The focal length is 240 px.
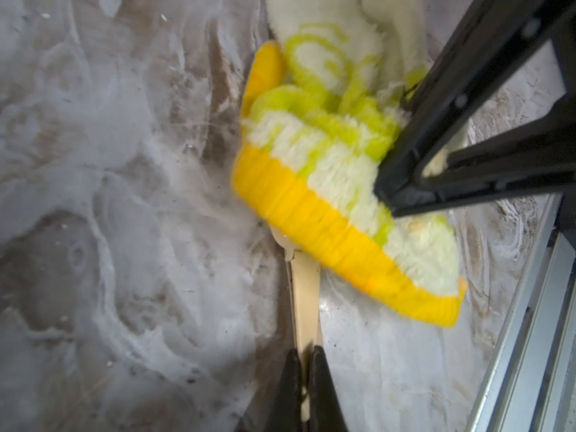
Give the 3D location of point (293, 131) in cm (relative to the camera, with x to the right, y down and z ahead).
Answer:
(0.2, -2.2, 7.0)

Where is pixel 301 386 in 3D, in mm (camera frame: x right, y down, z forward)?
(5, 55, 81)

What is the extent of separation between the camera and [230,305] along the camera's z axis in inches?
3.68

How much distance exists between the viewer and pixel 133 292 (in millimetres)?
85

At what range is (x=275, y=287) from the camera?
0.328ft

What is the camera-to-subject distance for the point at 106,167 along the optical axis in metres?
0.090

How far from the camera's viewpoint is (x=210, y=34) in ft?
0.376

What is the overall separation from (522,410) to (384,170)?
0.566ft

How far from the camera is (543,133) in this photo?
0.072 meters

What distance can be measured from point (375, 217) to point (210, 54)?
0.100 metres

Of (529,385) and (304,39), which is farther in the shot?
(529,385)

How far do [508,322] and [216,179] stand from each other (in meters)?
0.187

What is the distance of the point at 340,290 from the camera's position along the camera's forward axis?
10.9 centimetres

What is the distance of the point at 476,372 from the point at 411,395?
0.047m

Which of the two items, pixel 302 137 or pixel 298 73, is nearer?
pixel 302 137

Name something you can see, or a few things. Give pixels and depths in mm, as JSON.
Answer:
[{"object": "yellow-and-green terry cloth", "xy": [332, 209], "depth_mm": 68}]

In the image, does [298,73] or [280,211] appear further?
[298,73]

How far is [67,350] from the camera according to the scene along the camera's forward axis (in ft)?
0.251
